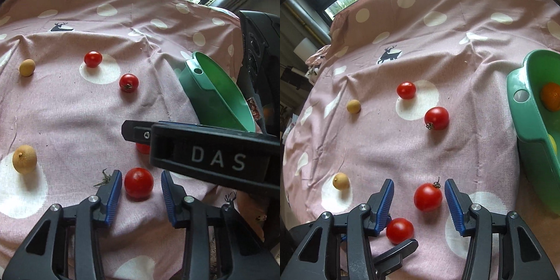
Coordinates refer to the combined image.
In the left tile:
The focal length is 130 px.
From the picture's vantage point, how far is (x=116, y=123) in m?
0.16

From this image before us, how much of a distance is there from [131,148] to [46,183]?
3.92 inches

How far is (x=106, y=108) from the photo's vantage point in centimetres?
15.8

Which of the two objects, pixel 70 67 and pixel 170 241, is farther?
pixel 70 67

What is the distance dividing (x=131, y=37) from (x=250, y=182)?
28.9 centimetres

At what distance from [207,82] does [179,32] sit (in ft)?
1.43

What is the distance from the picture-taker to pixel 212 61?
246 mm

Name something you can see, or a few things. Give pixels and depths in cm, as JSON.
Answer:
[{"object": "stemless tomato", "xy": [138, 183], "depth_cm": 11.1}]

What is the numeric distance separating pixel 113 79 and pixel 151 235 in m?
0.21

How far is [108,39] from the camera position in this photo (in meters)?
0.18

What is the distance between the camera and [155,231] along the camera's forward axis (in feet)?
0.38

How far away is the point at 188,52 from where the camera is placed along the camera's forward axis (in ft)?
1.32

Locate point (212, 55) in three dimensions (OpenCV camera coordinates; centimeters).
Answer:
(32.0, -38.1, 43.3)

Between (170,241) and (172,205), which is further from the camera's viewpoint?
(170,241)

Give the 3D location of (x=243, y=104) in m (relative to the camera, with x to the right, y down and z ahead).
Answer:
(0.266, -0.093, 0.256)

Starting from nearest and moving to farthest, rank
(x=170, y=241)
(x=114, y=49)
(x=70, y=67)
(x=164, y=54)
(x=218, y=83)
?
(x=170, y=241), (x=70, y=67), (x=114, y=49), (x=164, y=54), (x=218, y=83)

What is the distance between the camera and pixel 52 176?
10.3 cm

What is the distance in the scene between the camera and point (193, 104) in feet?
0.63
